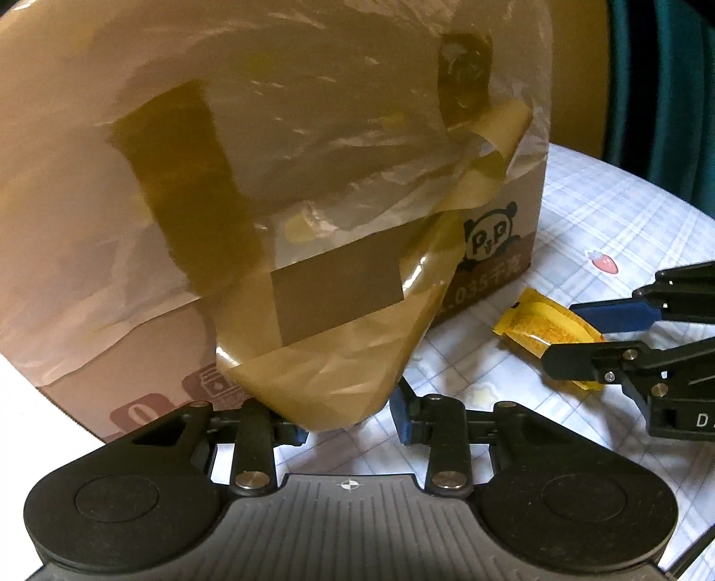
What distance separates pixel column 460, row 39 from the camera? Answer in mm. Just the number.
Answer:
108
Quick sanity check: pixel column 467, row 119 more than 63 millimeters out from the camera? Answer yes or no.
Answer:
Yes.
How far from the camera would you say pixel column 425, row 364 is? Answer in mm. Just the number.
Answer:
218
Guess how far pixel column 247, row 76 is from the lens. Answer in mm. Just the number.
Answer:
85
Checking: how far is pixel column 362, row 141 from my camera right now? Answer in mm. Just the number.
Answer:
122
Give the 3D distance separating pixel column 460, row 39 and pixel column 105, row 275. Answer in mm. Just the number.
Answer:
172
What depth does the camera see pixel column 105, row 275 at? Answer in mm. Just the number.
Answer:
98
